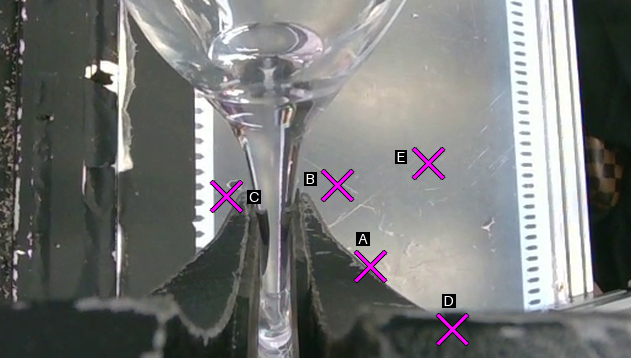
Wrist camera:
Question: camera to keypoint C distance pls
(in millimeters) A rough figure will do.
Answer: 381 millimeters

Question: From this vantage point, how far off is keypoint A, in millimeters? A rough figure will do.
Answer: 453 millimeters

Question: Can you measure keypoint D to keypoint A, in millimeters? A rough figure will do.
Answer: 425 millimeters

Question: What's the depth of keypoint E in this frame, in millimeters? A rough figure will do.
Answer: 494 millimeters

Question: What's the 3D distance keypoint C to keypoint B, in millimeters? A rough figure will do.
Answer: 99 millimeters

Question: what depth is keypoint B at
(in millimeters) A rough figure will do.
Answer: 435 millimeters

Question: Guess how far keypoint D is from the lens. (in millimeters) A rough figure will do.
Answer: 34 millimeters

